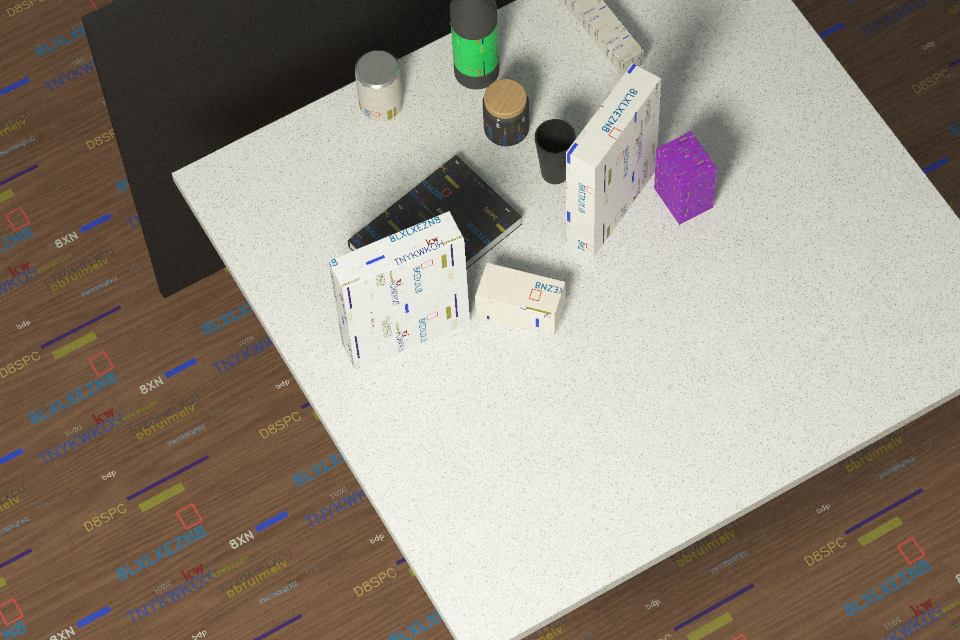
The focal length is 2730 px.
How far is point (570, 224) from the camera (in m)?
4.345
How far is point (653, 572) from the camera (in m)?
5.061
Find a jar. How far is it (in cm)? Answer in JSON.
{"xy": [506, 112], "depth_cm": 440.4}
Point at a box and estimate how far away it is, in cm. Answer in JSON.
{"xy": [685, 177], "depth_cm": 430.7}
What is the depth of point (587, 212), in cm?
427.5
